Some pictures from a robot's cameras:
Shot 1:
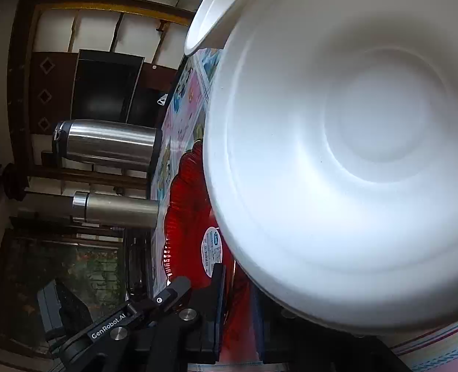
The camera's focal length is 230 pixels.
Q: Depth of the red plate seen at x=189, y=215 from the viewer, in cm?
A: 21.9
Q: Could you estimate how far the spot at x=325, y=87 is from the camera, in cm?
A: 9.2
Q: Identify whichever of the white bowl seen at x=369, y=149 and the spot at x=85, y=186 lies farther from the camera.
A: spot at x=85, y=186
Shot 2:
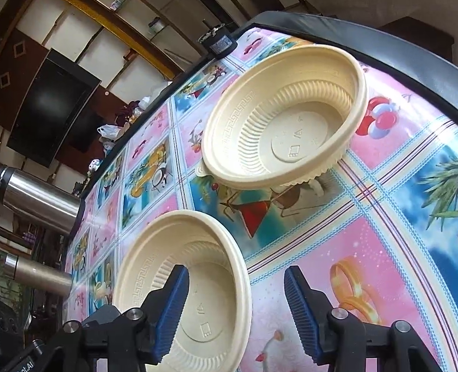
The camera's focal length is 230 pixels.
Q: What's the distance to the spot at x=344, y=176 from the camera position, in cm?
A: 14.8
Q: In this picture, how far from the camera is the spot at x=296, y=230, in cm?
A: 15.5
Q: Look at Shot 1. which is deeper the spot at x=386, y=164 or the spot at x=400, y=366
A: spot at x=386, y=164
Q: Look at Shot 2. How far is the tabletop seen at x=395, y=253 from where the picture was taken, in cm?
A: 10.3
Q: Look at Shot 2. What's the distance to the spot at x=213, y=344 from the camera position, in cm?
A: 14.7
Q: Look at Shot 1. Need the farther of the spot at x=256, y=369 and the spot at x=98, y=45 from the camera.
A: spot at x=98, y=45
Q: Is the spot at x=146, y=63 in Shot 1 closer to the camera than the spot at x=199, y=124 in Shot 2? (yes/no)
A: No.
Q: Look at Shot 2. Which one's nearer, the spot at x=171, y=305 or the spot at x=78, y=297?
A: spot at x=171, y=305
